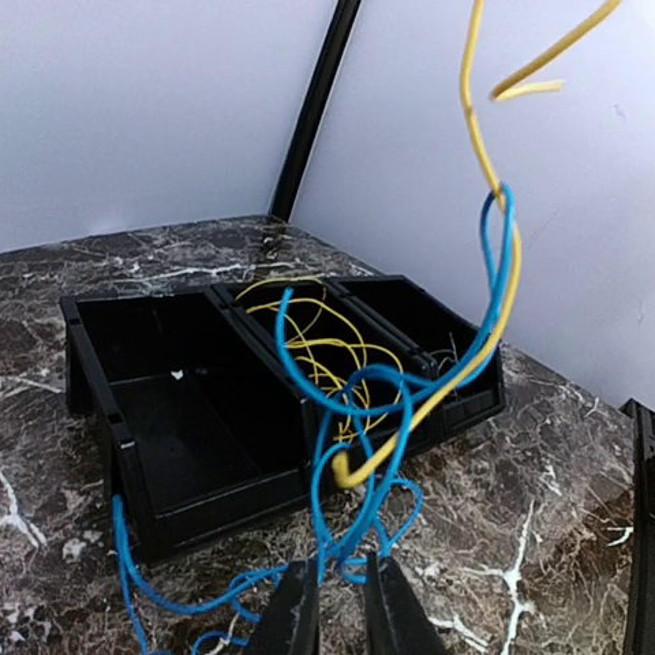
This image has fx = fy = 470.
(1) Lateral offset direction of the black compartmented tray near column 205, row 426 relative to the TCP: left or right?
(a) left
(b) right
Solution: a
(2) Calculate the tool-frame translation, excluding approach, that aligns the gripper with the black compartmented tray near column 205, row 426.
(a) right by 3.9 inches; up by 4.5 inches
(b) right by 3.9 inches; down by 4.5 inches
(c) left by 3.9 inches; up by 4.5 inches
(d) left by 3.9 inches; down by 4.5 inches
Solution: d
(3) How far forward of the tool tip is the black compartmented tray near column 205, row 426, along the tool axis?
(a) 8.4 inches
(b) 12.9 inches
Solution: a
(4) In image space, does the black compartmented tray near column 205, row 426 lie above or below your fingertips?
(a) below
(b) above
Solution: b
